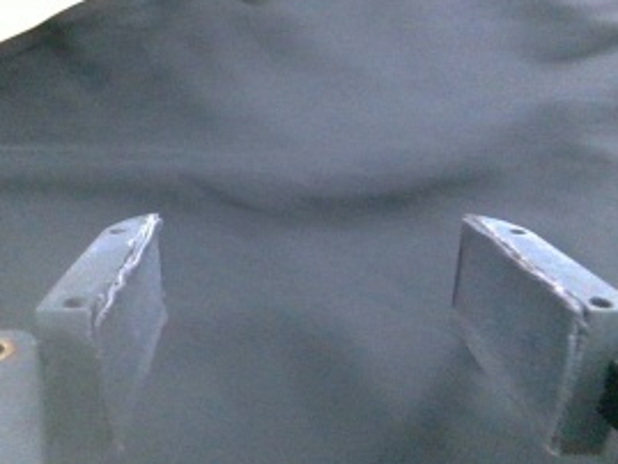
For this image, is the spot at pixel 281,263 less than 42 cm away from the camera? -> yes
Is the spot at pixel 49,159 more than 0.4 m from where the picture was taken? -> no
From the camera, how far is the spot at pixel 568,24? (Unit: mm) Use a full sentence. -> The spot at pixel 568,24 lies at roughly 287 mm from the camera.
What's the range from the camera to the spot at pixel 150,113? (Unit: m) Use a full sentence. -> The z-distance from the camera to the spot at pixel 150,113 is 0.233 m.
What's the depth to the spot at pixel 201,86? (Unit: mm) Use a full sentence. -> In camera coordinates, the spot at pixel 201,86 has a depth of 245 mm.
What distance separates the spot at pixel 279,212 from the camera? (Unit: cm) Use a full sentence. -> The z-distance from the camera to the spot at pixel 279,212 is 21.1 cm.
